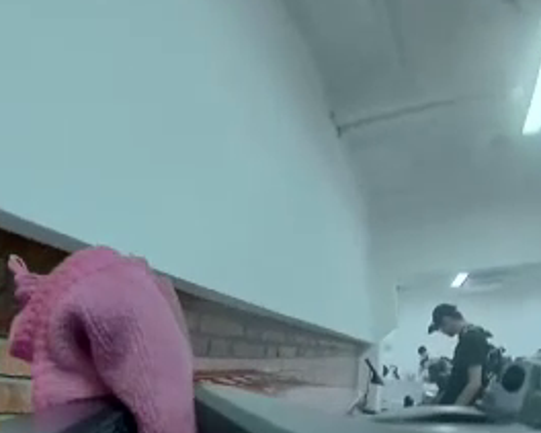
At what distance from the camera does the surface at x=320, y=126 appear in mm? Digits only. 1709
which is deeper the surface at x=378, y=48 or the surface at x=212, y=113 surface at x=378, y=48
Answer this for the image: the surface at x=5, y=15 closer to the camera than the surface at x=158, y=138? Yes
